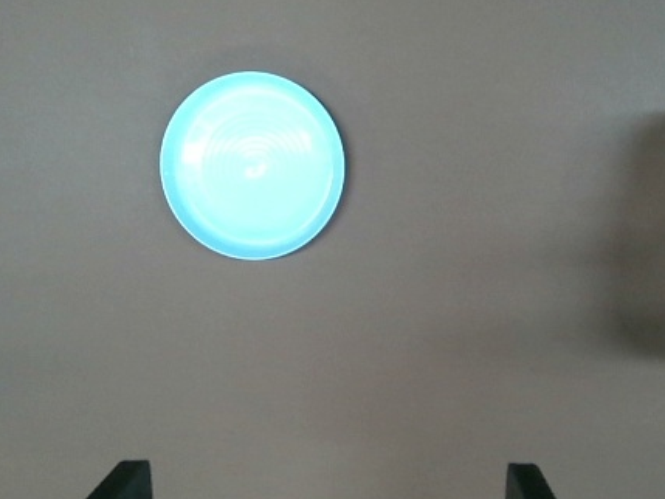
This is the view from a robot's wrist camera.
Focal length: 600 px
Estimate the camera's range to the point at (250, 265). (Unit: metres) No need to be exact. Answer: 0.64 m
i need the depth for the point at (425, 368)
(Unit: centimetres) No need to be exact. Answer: 63 cm
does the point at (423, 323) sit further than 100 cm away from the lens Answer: nope
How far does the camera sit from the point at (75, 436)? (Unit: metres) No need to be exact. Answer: 0.67 m
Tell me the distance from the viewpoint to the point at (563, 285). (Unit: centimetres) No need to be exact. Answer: 61 cm
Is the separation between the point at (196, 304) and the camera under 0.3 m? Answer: nope
